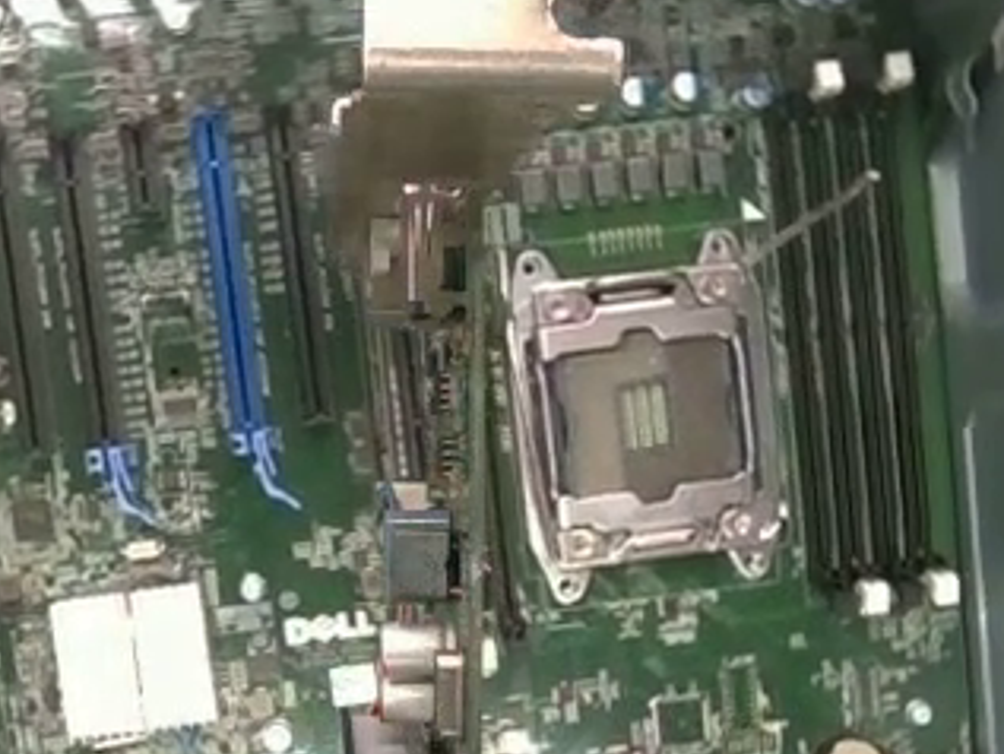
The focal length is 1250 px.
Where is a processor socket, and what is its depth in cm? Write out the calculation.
Pixel: (641, 372)
Edges: (631, 272), (659, 556)
Span in the image = sqrt((659 - 631)**2 + (556 - 272)**2) = 285 px
Actual span ~ 8.3 cm
Depth = focal length * actual span / span in the image = 1250 * 8.3 / 285 = 36.4 cm
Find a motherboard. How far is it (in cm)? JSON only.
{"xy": [112, 337], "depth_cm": 36.1}
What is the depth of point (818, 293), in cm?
36.3
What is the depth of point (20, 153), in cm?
35.7
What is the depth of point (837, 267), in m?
0.363
